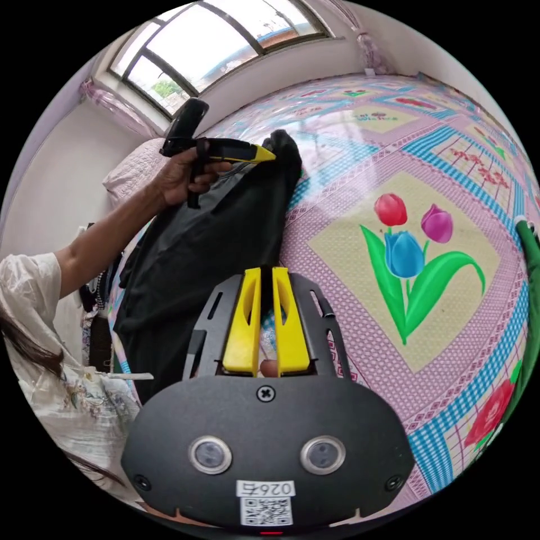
the point at (227,386) distance from lens (mm) = 46
additional distance the point at (192,154) beyond the point at (405,314) (mm) = 73
distance from the point at (282,235) to the point at (405,314) (mm) = 171
depth reading for the point at (297,286) (mm) = 98
